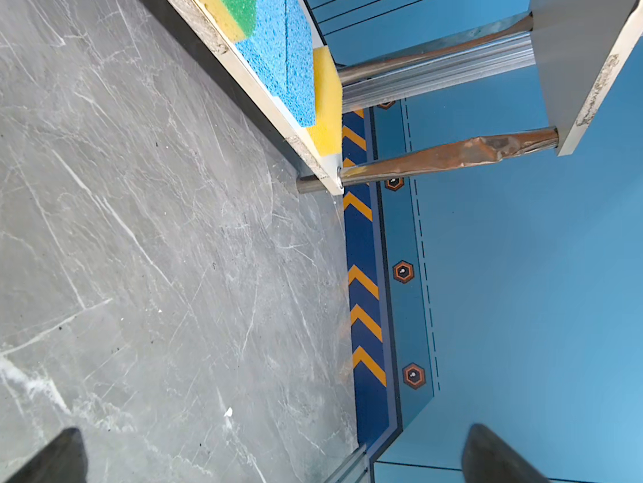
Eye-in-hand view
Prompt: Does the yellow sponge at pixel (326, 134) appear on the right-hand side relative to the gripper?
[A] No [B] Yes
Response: [B] Yes

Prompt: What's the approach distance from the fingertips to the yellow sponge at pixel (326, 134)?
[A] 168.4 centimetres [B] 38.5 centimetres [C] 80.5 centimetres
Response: [B] 38.5 centimetres

